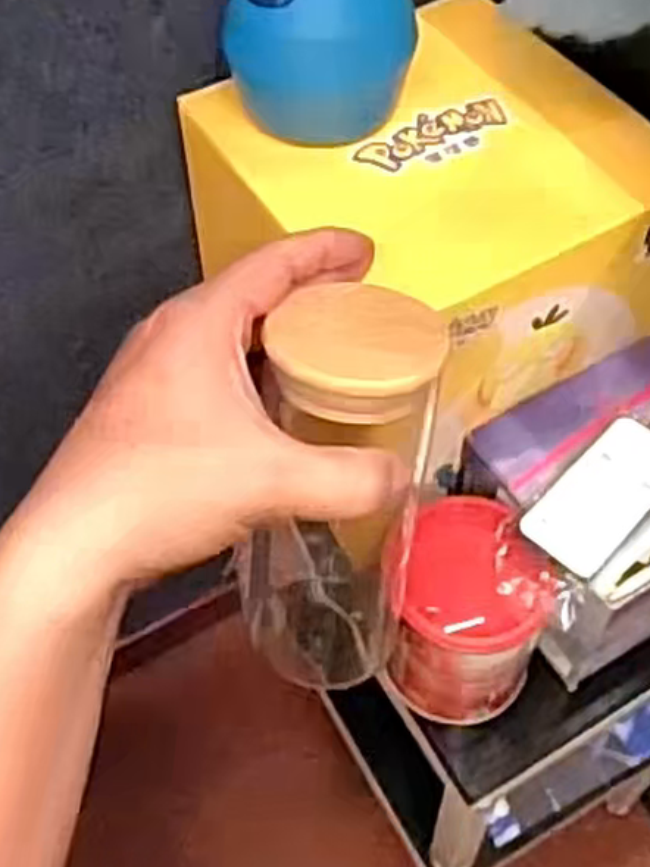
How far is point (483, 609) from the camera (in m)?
0.442
